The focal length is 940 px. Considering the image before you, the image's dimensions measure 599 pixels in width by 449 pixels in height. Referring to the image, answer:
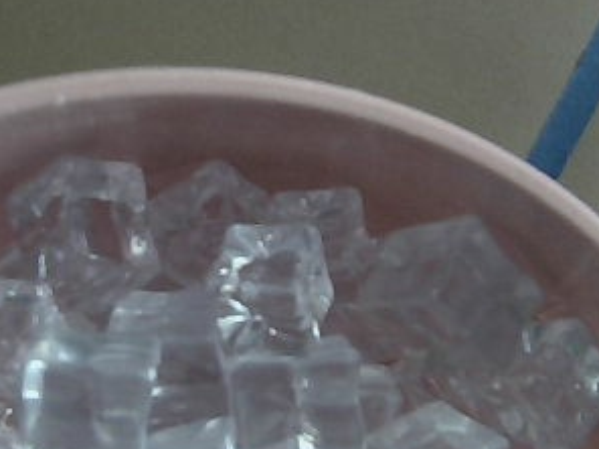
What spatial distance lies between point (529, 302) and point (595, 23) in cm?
9.8

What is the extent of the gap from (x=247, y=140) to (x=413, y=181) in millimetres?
30

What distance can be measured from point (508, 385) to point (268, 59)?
0.10 meters

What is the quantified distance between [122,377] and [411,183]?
0.06 m

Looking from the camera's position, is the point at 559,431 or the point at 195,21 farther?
the point at 195,21

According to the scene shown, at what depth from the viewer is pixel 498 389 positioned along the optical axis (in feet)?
0.59

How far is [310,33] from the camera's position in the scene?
8.96 inches

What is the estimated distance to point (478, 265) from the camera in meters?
0.17

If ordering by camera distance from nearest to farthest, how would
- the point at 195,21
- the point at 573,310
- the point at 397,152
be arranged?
the point at 397,152 → the point at 573,310 → the point at 195,21

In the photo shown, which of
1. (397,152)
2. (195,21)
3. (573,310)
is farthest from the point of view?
(195,21)

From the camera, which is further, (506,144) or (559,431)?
(506,144)

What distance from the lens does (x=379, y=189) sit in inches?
6.99

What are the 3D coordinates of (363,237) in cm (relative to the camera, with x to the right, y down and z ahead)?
(1.2, 0.3, 18.4)

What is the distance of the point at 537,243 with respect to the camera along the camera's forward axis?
0.16 meters

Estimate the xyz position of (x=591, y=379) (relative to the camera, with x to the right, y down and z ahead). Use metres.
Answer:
(0.054, 0.028, 0.173)

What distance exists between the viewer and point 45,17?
0.22 meters

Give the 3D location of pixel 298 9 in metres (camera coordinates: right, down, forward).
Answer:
(0.000, -0.051, 0.226)

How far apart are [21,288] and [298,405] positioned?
0.182 feet

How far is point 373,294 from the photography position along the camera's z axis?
0.584ft

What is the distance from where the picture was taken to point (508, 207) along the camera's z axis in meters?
0.15

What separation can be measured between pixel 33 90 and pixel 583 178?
0.544ft

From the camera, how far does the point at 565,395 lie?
0.17 m
